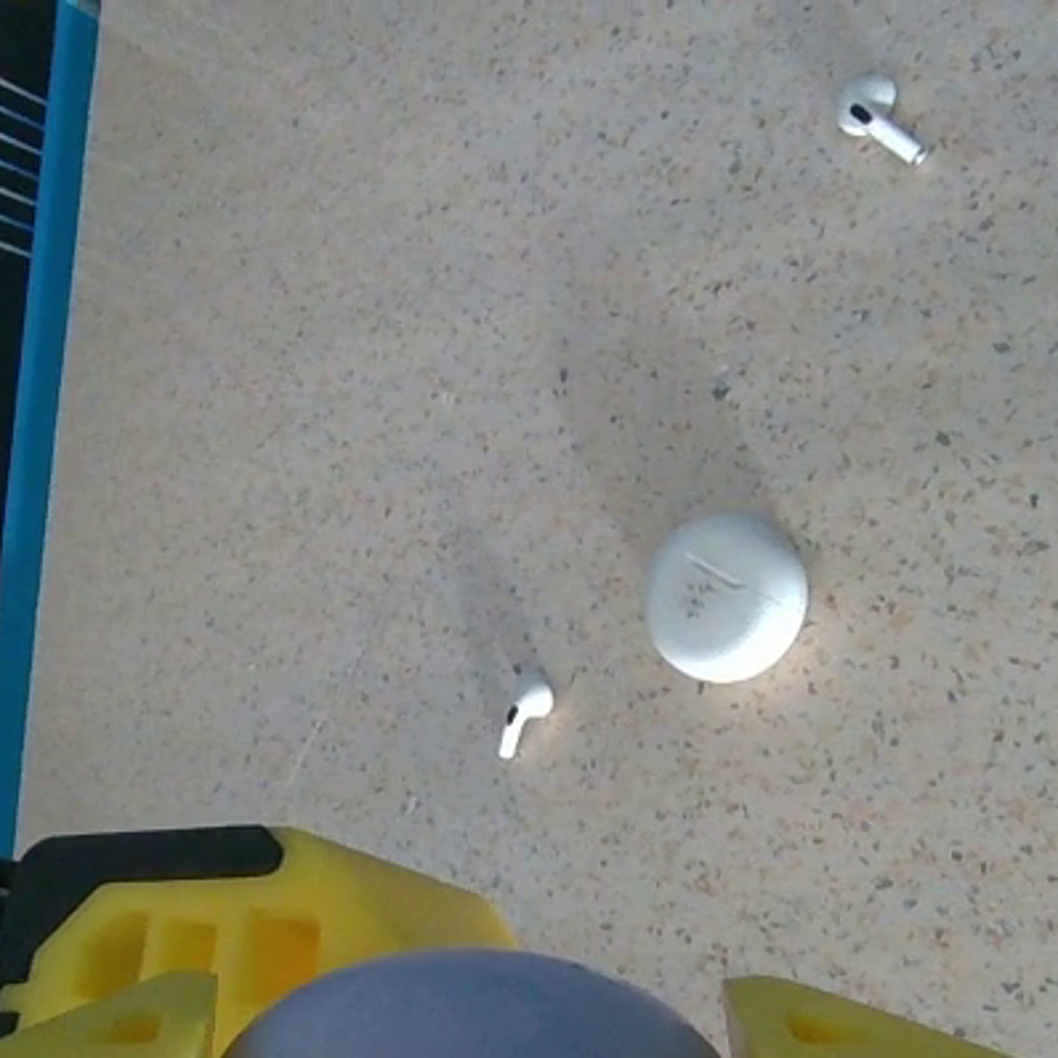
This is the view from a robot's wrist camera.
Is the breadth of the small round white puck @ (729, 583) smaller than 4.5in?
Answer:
yes
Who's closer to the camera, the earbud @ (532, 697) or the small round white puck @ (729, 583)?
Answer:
small round white puck
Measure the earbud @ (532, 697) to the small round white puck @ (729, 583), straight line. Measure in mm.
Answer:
85
